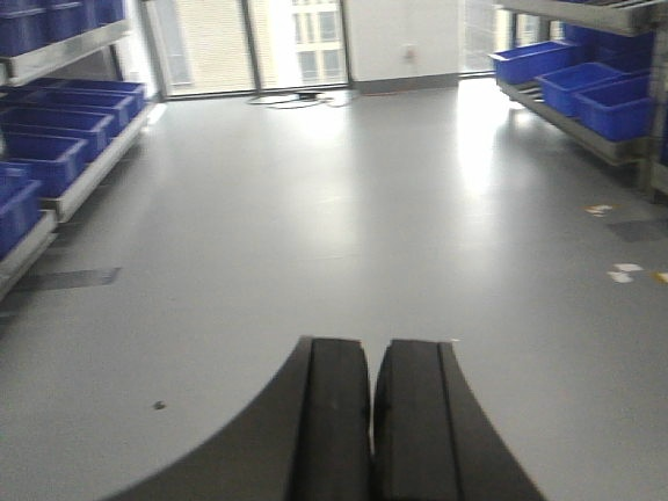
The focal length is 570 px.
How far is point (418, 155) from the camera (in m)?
3.181
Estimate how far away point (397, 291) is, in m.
1.883
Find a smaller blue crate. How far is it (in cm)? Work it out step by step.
Position in the image: (560, 86)
Edges: (544, 100), (624, 75)
Size in the image = sqrt((624 - 544)**2 + (100 - 75)**2) = 84 px
Physical size ~ 40.5 cm
Depth = focal length * physical size / size in the image = 570 * 40.5 / 84 = 274.8 cm
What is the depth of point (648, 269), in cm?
191.2
